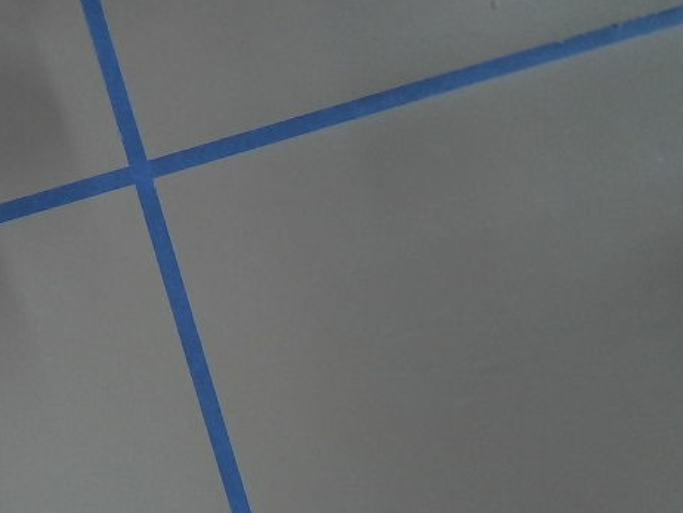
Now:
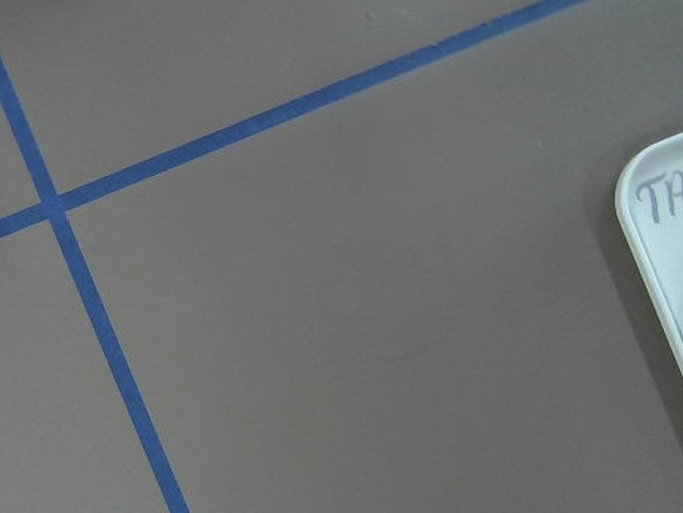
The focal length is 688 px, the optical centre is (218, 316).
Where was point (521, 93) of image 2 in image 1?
[646, 104]
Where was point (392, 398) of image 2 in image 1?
[474, 410]
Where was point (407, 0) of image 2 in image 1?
out of view
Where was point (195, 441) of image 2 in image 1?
[263, 432]
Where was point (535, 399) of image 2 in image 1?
[624, 429]
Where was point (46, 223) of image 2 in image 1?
[132, 189]
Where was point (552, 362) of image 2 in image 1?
[646, 392]
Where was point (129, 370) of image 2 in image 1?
[202, 351]
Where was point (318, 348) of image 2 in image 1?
[402, 349]
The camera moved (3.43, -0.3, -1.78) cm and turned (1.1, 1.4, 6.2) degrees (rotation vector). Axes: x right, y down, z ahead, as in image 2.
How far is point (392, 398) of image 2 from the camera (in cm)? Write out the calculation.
Match in image 1: (474, 410)
Lens distortion: small
Corrected for the turn = (474, 410) rotated by (-1.1, -1.4, -6.2) degrees = (465, 395)
Shift in x = 465 - 392 = 73 px
Pixels from centre = 465 - 218 = 247 px
Depth = (focal length * move right - pixels from centre * move ahead) / shift = (688 * 3.43 - 247 * (-1.78)) / 73 = (2359.84 - (-439.66)) / 73 = 2799.5 / 73 = 38.3 cm
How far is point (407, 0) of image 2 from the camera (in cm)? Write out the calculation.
Match in image 1: out of view, so can't triangulate
Depth ≈ 38.9 cm
